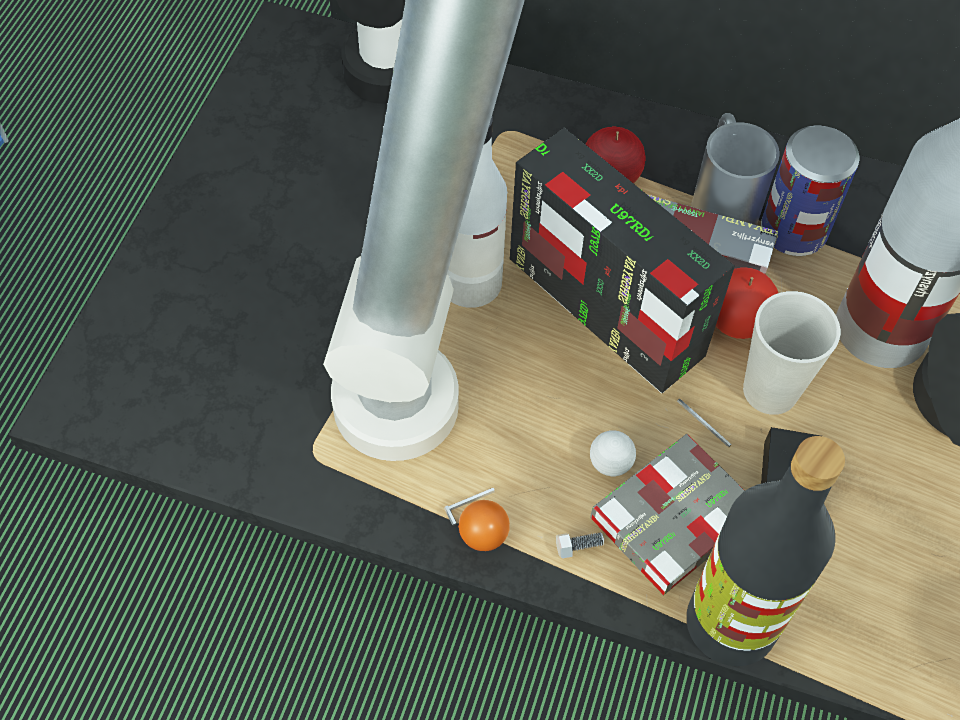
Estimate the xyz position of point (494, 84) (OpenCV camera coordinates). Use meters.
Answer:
(0.009, -0.163, 0.768)

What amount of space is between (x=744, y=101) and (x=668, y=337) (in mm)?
573

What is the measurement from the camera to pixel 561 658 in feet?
5.691

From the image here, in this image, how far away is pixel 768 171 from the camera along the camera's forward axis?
119.7 centimetres

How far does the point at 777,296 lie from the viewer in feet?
3.629

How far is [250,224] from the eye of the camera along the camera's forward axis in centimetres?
127.1

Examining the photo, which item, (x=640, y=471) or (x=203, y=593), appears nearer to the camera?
(x=640, y=471)

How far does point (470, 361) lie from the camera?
3.920ft

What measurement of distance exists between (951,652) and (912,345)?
27.3cm

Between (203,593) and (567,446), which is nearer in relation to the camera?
(567,446)

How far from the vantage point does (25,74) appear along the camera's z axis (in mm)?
2250

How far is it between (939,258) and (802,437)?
0.191 m

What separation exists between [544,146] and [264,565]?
88.3cm

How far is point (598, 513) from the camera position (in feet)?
3.591

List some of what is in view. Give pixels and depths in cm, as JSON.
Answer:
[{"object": "bottle", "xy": [766, 558], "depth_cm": 88.5}, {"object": "bolt", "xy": [577, 543], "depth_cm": 109.1}]

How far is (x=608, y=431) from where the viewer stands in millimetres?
1123

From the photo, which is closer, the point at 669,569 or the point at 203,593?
the point at 669,569

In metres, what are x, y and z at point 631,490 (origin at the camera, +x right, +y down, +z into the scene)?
(0.129, 0.111, 1.105)
